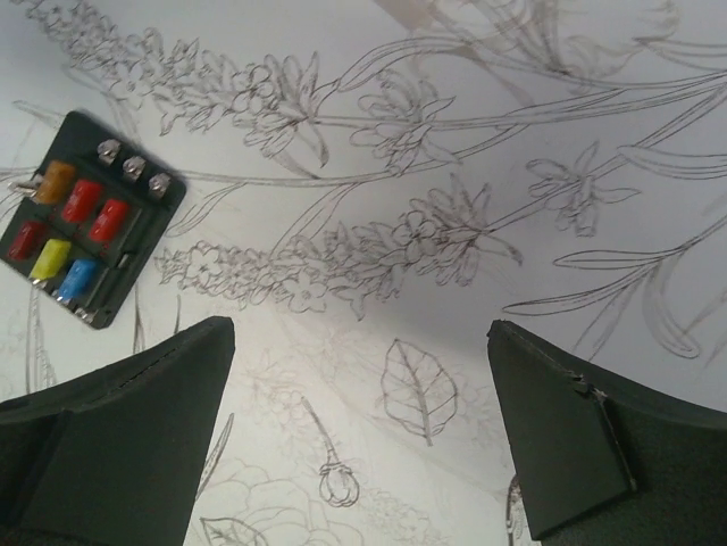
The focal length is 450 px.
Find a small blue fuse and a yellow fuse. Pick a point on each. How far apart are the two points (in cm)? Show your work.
Small blue fuse: pixel (82, 272), depth ≈ 19.1 cm
Yellow fuse: pixel (53, 255), depth ≈ 19.2 cm
Offset in the image plane ≈ 1.5 cm
Depth offset = 19.2 - 19.1 = 0.1 cm
Distance = √(offset in the image plane² + depth offset²) = √(1.5² + 0.1²) = 1.5 cm
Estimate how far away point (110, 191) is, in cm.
19.5
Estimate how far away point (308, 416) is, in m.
0.211
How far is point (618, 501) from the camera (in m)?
0.074
